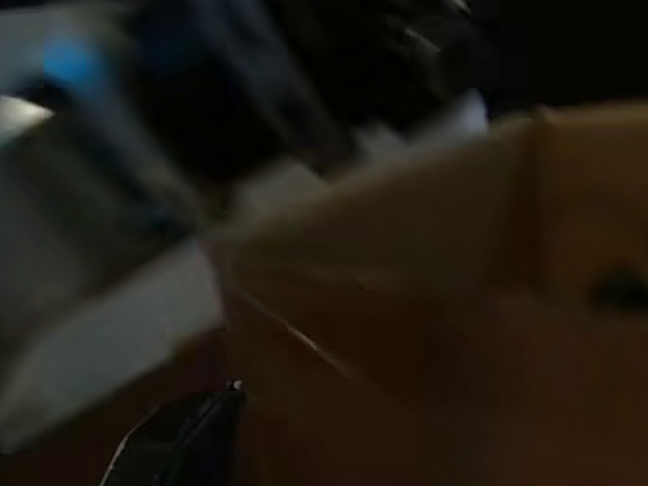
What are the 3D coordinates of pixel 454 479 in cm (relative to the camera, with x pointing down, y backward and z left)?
(7.4, -23.4, -4.1)

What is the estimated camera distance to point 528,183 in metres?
0.492

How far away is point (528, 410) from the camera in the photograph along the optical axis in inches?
8.05

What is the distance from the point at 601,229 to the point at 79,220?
376 millimetres

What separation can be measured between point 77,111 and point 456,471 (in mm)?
148

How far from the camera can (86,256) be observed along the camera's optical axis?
190mm

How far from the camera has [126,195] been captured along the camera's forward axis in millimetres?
185

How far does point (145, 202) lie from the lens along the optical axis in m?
0.187

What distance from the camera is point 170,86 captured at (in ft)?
0.570

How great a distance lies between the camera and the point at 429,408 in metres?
0.229

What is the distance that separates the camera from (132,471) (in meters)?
0.084

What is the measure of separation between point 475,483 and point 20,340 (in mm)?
135

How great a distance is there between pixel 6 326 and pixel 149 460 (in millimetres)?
121

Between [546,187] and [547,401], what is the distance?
318mm

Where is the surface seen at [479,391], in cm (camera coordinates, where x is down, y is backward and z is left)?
(4.2, -21.3, -4.4)

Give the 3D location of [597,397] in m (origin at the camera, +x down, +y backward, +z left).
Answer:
(0.039, -0.188, -0.070)

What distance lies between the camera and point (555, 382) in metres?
0.195

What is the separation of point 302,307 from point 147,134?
0.272ft
